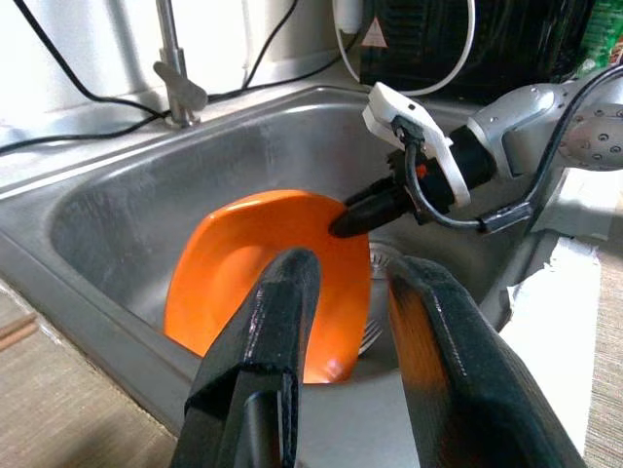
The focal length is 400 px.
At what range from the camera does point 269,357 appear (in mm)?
62

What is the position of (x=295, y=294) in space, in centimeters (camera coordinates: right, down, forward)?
(-0.4, 1.1, 7.6)

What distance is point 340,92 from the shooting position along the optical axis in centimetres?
64.6

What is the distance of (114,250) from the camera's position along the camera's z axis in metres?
0.41

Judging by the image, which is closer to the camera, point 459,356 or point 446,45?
point 459,356

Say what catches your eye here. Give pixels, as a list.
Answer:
- bowl (254, 272)

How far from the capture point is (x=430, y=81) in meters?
0.60

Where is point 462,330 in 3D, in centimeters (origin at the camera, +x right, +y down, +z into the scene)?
(2.5, 1.6, 6.6)

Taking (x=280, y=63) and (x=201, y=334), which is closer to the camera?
(x=201, y=334)

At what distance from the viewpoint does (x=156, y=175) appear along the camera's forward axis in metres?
0.44

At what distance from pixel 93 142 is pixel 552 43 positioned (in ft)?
1.90

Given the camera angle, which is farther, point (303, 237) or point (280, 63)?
point (280, 63)

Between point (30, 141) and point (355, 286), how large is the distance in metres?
0.37

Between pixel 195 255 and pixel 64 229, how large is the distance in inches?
4.93

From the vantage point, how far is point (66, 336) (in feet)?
0.72

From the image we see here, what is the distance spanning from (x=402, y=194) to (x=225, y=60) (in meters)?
0.43

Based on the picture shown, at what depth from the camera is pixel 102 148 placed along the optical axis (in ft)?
1.45

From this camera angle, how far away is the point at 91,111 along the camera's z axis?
0.46m
